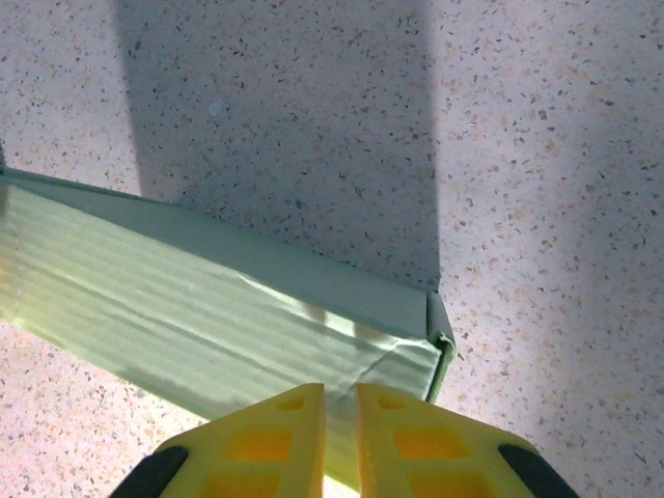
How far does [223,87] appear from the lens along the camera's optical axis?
221mm

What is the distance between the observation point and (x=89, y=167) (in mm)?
237

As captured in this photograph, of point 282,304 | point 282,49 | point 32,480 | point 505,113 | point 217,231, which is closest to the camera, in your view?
point 282,304

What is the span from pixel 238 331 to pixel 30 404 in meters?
0.218

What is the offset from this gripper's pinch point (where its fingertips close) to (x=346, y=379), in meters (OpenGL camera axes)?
(0.002, 0.003, -0.008)

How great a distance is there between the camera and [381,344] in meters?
0.099

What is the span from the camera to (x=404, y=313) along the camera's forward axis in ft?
0.394

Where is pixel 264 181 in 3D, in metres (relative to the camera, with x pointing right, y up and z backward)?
(-0.037, 0.038, -0.215)

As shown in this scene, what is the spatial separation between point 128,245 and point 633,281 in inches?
7.96

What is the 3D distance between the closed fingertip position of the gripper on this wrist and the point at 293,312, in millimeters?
25

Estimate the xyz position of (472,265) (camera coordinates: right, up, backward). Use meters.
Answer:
(0.066, -0.006, -0.193)

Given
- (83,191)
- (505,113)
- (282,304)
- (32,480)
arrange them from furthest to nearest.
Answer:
1. (32,480)
2. (505,113)
3. (83,191)
4. (282,304)

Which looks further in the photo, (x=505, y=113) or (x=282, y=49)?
(x=282, y=49)

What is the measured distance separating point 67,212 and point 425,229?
146mm

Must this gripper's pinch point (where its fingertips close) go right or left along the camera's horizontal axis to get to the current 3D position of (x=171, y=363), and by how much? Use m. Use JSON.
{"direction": "left", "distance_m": 0.045}

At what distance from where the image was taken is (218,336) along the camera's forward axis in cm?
10.8

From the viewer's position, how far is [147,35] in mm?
232

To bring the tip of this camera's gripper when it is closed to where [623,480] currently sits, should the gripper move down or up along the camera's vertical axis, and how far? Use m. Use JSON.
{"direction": "down", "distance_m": 0.066}

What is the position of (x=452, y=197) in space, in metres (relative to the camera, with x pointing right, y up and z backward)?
(0.057, 0.027, -0.195)

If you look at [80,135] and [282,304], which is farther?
[80,135]

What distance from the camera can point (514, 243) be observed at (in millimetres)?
189

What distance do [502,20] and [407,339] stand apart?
0.175 metres

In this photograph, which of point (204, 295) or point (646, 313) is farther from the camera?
point (646, 313)

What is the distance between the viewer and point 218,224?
7.71 inches

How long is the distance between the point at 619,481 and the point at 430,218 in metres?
0.143

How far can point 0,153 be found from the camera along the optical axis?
0.251 m

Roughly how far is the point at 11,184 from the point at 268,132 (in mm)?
121
